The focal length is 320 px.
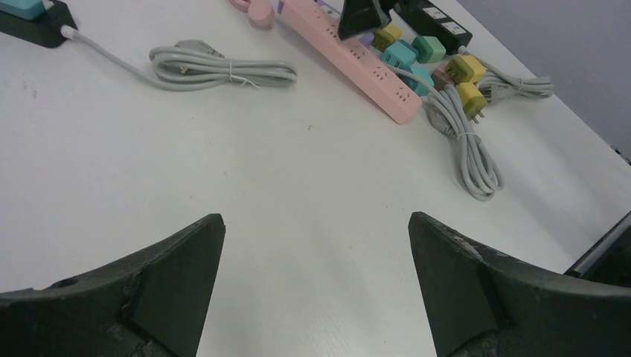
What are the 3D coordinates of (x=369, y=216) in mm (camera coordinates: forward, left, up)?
(363, -55, -41)

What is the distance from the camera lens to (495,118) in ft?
1.70

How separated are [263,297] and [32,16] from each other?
1.274 ft

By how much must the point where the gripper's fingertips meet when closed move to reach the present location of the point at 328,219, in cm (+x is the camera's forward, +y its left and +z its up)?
(19.8, -1.0, -2.4)

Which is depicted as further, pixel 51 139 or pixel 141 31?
pixel 141 31

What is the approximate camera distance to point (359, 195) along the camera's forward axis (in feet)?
1.23

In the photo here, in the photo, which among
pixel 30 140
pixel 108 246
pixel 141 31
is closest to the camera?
pixel 108 246

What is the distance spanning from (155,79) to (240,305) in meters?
0.27

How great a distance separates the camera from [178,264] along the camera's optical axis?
0.10 m

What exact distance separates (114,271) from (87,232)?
0.25m

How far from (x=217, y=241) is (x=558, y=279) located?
121mm

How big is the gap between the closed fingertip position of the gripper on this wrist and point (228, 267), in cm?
17.9

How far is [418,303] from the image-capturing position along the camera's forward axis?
325 mm

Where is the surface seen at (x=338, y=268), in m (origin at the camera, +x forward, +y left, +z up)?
(0.323, -0.018, -0.089)

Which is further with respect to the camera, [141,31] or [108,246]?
[141,31]

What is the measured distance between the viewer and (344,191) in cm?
37.1

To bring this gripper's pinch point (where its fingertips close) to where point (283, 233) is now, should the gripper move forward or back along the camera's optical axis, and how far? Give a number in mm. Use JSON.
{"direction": "forward", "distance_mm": 177}

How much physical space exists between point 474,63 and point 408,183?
23.5 cm

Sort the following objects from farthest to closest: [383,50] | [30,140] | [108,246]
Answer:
[383,50] → [30,140] → [108,246]

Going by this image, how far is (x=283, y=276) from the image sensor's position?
30.5cm

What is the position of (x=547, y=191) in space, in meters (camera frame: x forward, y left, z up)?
(0.460, -0.327, -0.017)

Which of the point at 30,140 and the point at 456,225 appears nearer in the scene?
the point at 30,140

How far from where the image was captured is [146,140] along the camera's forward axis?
34.0 cm

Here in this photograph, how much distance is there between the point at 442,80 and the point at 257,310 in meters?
0.42

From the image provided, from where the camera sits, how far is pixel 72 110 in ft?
1.10

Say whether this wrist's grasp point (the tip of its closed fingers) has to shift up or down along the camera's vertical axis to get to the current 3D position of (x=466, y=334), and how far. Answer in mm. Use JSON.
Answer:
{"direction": "down", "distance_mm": 26}

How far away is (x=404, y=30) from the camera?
58.5cm
